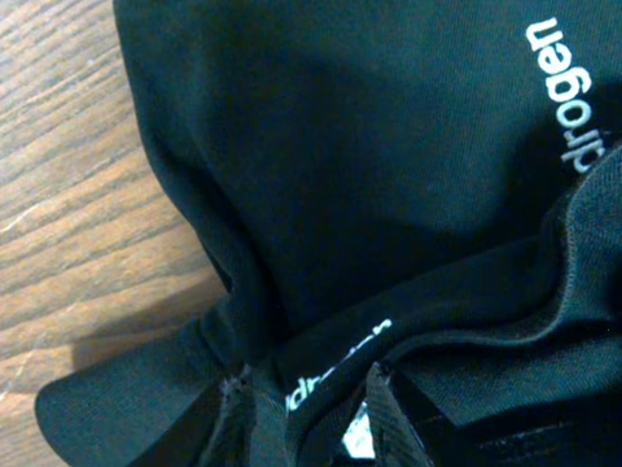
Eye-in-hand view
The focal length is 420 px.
(1) Please report the distance between the lens and the point at <333, 179>. Round it. Tell me briefly.
Solution: Estimated at 5 inches.
(2) So how far away from us is the point at <389, 380> in this picture? Round it. Tell me briefly.
Solution: Maybe 3 inches.
(3) Relative to the camera, is the point at <3, 44> farther off than the point at <403, 161>?
Solution: yes
(4) How much distance separates the camera from the point at <0, 221>? Round it. Tell me briefly.
Solution: 6 inches, roughly.
(5) How far away does the point at <480, 140> sit from the point where this was shot? Round it. Tell me briefly.
Solution: Looks like 5 inches.
(6) Give the depth of the point at <522, 148> relative to the camera. Round it. Tell me briefly.
Solution: 5 inches or so.
